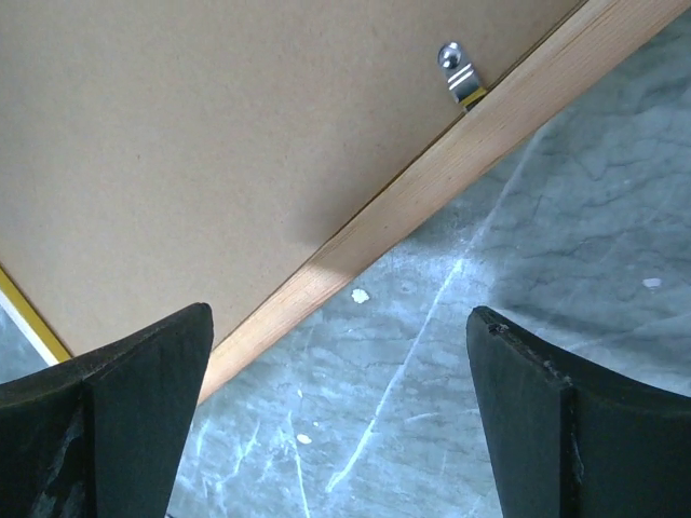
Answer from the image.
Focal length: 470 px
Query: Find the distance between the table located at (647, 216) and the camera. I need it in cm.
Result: ~12.6 centimeters
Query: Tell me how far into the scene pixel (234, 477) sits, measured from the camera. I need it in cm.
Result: ~28.3 centimeters
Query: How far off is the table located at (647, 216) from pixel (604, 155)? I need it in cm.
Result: ~2.1 centimeters
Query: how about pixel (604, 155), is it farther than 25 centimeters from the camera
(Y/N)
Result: N
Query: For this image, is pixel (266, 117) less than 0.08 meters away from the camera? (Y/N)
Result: N
